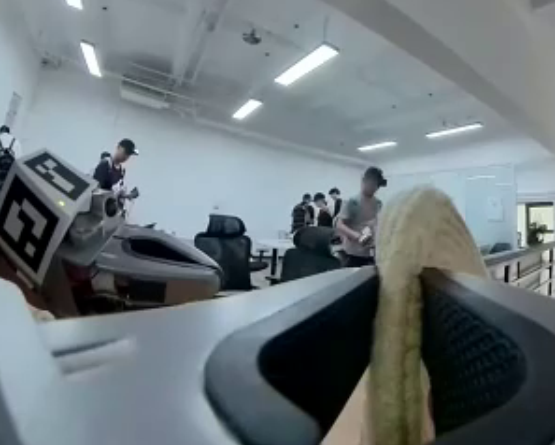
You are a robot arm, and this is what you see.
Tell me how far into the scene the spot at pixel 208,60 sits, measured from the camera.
Roughly 4.64 m
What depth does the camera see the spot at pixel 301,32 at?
Roughly 3.31 m
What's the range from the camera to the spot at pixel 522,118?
Roughly 1.64 m
